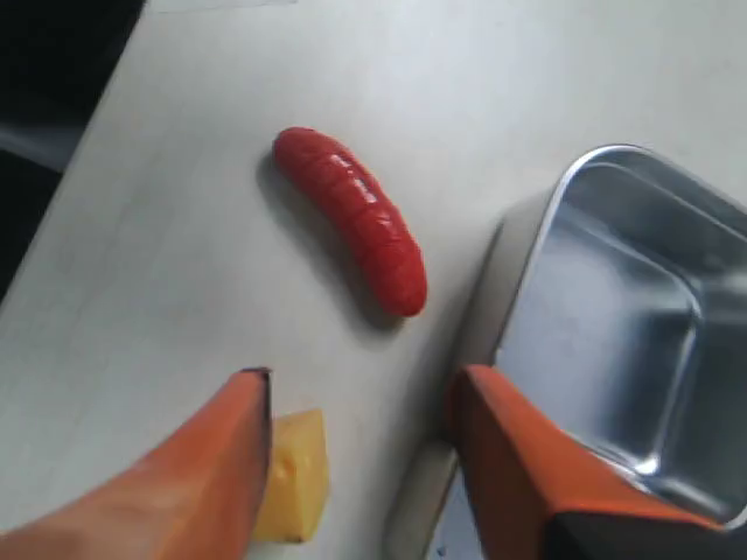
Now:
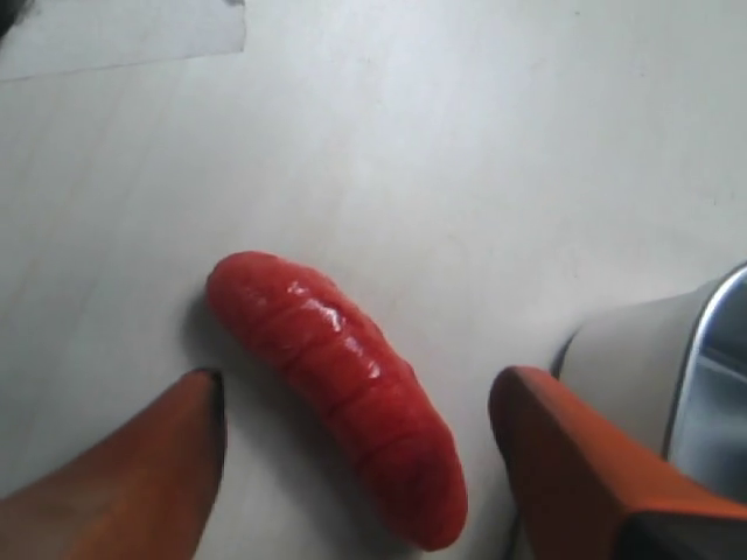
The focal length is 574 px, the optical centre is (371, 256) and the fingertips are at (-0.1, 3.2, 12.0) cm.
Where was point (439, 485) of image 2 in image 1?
[410, 273]
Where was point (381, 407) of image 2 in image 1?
[375, 221]
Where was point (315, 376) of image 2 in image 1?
[335, 201]
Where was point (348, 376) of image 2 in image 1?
[355, 201]
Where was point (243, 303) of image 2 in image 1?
[293, 155]
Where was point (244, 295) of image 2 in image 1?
[294, 150]
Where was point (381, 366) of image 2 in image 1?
[375, 197]
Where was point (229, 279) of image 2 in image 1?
[286, 141]
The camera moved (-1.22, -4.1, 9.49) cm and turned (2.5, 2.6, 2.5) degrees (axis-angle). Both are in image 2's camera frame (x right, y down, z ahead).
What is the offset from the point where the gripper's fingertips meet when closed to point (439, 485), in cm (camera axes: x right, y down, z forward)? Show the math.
Match in image 1: (410, 273)
Lens distortion: small
Without the rotation = (410, 273) rotated by (-2.5, -2.6, -2.5) degrees = (385, 297)
Parallax in y = 297 - 485 = -188 px
Pixels from centre = 297 - 256 = 41 px
Depth = (focal length * move down - pixels from centre * move ahead) / parallax = (574 * (-4.1) - 41 * 9.49) / (-188) = (-2353.4 - 389.09) / (-188) = -2742.49 / (-188) = 14.6 cm
Right of the camera = (x - centre x) * depth / focal length = (439 - 371) * 14.6 / 574 = 1.7 cm
Down from the camera = (y - centre y) * depth / focal length = (485 - 256) * 14.6 / 574 = 5.8 cm
From the fingertips = (right, down, depth) - fingertips = (1.7, 5.8, 14.6) - (-0.1, 3.2, 12.0) = (1.8, 2.6, 2.6) cm
Between the fingers? no
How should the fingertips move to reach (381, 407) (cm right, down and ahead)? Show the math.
Match in image 1: (375, 221)
Lens distortion: small
Without the rotation = (375, 221) rotated by (-2.5, -2.6, -2.5) degrees = (348, 246)
Parallax in y = 246 - 407 = -161 px
Pixels from centre = 246 - 256 = -10 px
Depth = (focal length * move down - pixels from centre * move ahead) / parallax = (574 * (-4.1) - (-10) * 9.49) / (-161) = (-2353.4 - (-94.9)) / (-161) = -2258.5 / (-161) = 14.0 cm
Right of the camera = (x - centre x) * depth / focal length = (381 - 371) * 14.0 / 574 = 0.2 cm
Down from the camera = (y - centre y) * depth / focal length = (407 - 256) * 14.0 / 574 = 3.7 cm
From the fingertips = (right, down, depth) - fingertips = (0.2, 3.7, 14.0) - (-0.1, 3.2, 12.0) = (0.3, 0.5, 2.0) cm
Between the fingers? no
